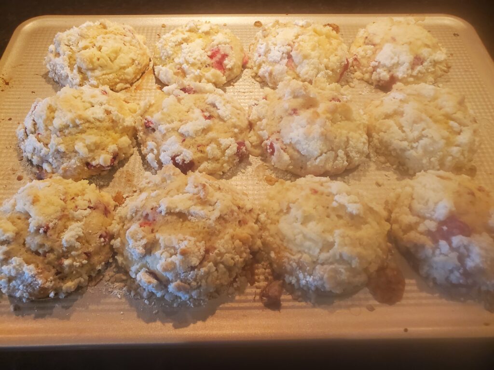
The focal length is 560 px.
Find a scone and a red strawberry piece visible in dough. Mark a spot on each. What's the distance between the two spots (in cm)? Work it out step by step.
Scone: pixel (185, 236), depth ≈ 31.0 cm
Red strawberry piece visible in dough: pixel (450, 229), depth ≈ 31.8 cm
Gap across the image ≈ 15.0 cm
Depth gap = 31.8 − 31.0 = 0.8 cm
Distance = √(gap across the image² + depth gap²) = √(15.0² + 0.8²) = 15.0 cm
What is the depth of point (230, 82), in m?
0.406
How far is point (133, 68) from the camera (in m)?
0.396
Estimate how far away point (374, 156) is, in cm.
36.8
